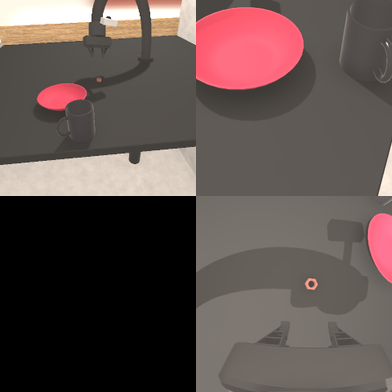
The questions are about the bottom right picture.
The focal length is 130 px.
Input: Is the bowl rightward of where the gripper currently is? Answer yes or no.
Output: yes
Input: How far does the nut sit to either side of the jaws? No need to be exact.
Output: 8 mm right
Input: Along the direction of approach, how far does the bowl lie ahead of the tips? No need to be exact.
Output: approx. 178 mm
Input: With 50 mm more along my pointing direction, would I still be short of the nut? Answer yes or no.
Output: yes
Input: In the end effector's frame, what's the up/down move from the current aim to the nut? No need to be exact.
Output: 15 mm up
